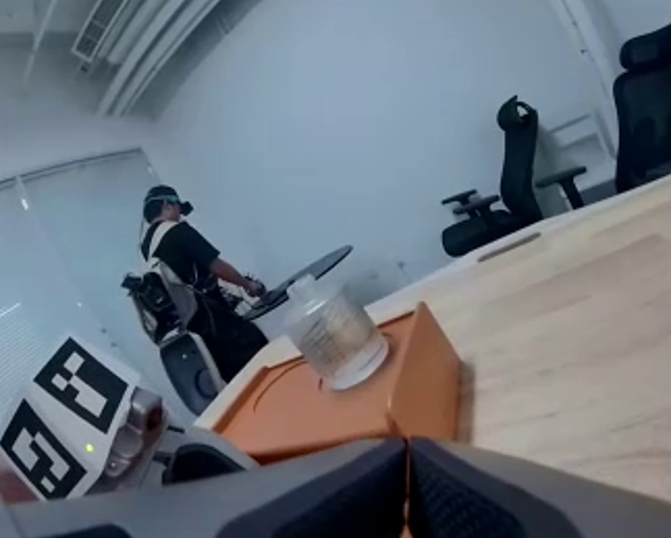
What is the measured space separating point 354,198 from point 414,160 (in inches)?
19.98

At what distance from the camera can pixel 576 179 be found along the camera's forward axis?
142.0cm

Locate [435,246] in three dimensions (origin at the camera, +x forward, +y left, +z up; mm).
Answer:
(2131, -699, 167)

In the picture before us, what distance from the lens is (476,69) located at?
1591 millimetres

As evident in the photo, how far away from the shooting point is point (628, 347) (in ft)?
0.555

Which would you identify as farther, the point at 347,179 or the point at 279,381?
the point at 347,179

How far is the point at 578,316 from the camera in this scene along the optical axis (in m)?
0.234

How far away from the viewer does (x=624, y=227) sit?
30.0 cm

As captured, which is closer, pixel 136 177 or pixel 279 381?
pixel 279 381

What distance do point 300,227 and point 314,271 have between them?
2.381 feet

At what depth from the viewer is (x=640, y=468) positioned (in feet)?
0.331

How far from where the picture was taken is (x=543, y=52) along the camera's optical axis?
138.1 centimetres

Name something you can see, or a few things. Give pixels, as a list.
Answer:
- person (183,271)

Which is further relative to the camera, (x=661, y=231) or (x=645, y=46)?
(x=645, y=46)

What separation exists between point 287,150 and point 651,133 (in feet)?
7.143

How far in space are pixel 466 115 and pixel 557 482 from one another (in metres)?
2.075

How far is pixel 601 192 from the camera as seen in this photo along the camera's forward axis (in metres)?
1.147

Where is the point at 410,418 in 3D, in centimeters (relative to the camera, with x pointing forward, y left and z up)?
(18.4, -4.5, -9.6)
